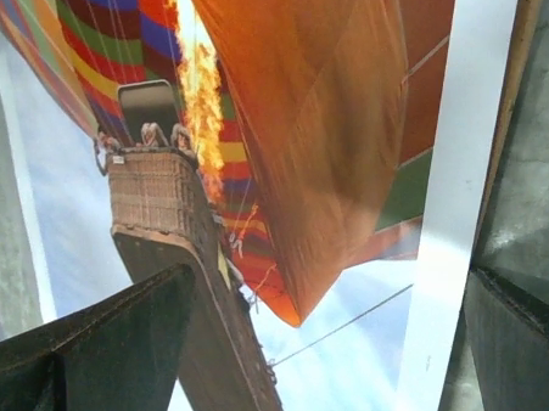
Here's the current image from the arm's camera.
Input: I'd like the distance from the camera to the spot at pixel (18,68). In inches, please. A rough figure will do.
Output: 12 inches.
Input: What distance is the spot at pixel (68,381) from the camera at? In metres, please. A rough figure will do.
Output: 0.09 metres.
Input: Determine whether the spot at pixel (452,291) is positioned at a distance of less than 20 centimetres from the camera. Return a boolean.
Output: True
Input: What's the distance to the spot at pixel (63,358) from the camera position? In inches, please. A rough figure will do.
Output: 3 inches.
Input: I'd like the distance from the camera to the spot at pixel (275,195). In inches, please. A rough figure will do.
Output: 7 inches.
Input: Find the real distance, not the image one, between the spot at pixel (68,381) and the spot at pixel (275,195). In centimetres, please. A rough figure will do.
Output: 11 centimetres.
